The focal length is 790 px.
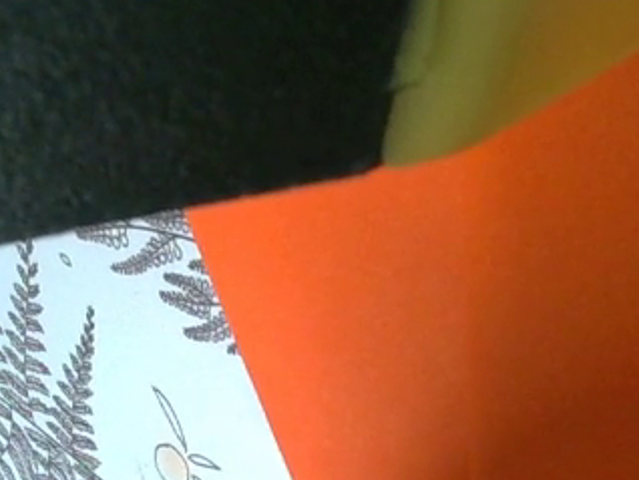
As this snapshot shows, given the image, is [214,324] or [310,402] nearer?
[310,402]

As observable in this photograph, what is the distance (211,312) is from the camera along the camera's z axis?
11.7 cm

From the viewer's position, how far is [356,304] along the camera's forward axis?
0.085 m

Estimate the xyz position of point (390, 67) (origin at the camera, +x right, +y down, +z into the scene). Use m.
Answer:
(0.003, -0.008, 0.038)

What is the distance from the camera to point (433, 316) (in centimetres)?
7.9

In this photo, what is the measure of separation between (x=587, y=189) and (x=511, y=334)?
0.015 metres

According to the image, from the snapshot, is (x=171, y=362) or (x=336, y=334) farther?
(x=171, y=362)

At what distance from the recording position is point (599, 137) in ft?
0.224

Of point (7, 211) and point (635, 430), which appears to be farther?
point (635, 430)

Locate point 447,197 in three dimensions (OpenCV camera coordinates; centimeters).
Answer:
(1.2, -0.4, 7.6)

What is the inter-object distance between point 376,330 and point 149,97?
0.168ft

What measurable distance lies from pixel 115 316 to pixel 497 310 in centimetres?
7.8

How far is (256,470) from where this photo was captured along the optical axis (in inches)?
4.58

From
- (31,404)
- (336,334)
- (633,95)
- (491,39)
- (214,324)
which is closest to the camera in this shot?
(491,39)

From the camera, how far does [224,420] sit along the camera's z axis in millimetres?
119

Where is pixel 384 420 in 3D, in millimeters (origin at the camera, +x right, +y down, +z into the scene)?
(7, 20, 86)

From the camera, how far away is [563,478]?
0.075 metres

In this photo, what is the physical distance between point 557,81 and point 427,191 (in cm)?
3.3

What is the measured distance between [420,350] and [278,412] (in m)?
0.027

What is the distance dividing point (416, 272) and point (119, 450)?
0.082 m

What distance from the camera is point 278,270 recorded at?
93 mm

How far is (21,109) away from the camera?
37 millimetres

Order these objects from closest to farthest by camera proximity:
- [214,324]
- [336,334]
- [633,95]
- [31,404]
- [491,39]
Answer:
[491,39] → [633,95] → [336,334] → [214,324] → [31,404]
